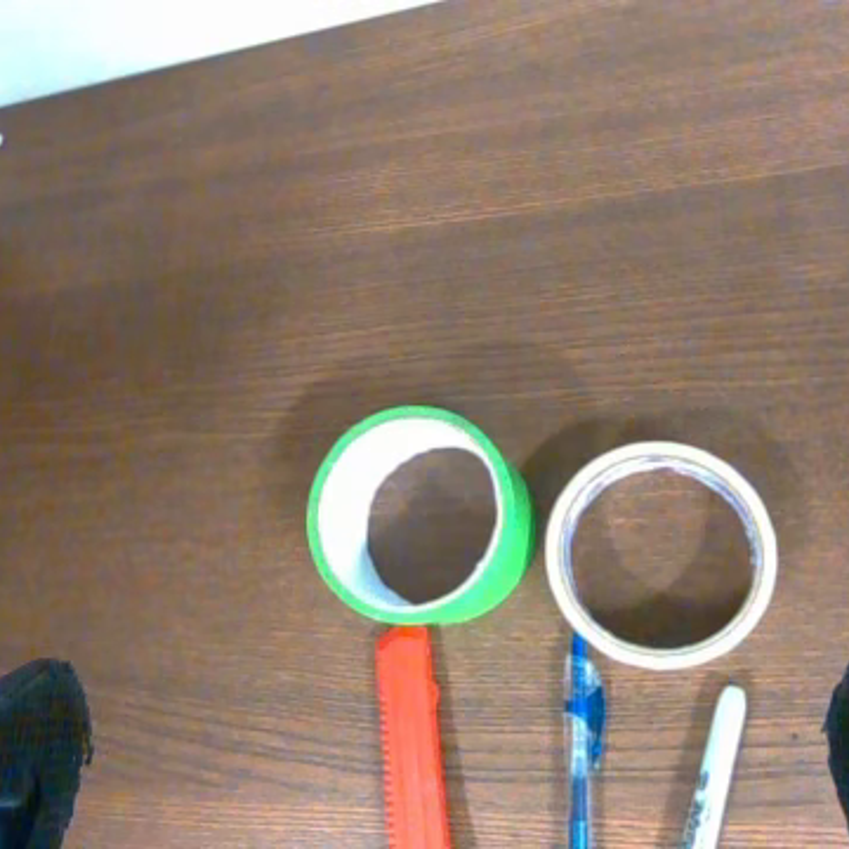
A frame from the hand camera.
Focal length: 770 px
Question: If you stood facing the lens, would the green tape roll at (404, 432) be on your right compared to the white tape roll at (640, 458)?
1: yes
2: no
Answer: 1: yes

Question: Which direction, left or right, is a sideways-moving arm going if it passes over the white tape roll at (640, 458) before the green tape roll at (404, 432)?
1: right
2: left
Answer: 2: left

